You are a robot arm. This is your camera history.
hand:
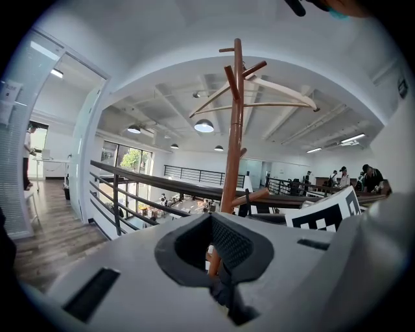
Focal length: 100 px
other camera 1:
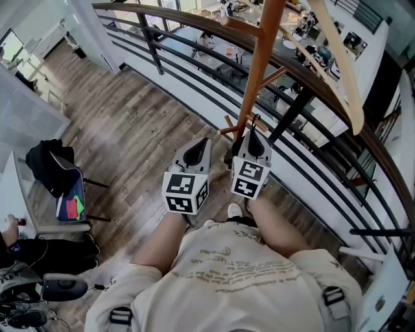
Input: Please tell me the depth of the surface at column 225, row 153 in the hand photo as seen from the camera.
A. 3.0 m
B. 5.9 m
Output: B
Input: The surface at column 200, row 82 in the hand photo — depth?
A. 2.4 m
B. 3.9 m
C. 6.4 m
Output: A
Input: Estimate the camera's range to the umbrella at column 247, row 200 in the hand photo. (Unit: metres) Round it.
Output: 0.2 m
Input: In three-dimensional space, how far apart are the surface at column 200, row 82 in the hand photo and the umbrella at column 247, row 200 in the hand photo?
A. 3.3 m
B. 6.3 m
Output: A
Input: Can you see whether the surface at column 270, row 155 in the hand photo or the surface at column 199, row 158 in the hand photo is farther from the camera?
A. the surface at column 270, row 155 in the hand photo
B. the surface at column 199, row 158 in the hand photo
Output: B
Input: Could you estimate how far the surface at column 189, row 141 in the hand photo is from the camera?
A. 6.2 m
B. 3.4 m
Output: A
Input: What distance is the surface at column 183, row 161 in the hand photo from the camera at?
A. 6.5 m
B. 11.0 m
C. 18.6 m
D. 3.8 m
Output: A
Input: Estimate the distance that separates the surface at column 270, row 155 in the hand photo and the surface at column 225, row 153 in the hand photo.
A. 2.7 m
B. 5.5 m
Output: A
